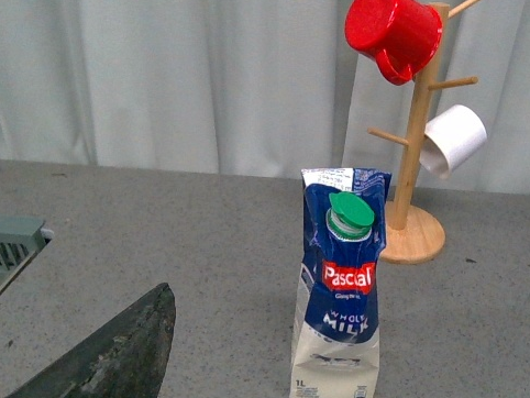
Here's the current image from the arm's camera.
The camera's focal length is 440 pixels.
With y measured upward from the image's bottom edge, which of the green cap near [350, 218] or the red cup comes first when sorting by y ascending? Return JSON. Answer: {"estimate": "the green cap"}
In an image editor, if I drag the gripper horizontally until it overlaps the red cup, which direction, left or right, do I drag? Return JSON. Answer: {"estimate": "right"}
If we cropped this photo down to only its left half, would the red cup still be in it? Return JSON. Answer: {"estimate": "no"}
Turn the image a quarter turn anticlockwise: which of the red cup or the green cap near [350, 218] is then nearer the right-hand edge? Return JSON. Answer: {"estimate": "the green cap"}
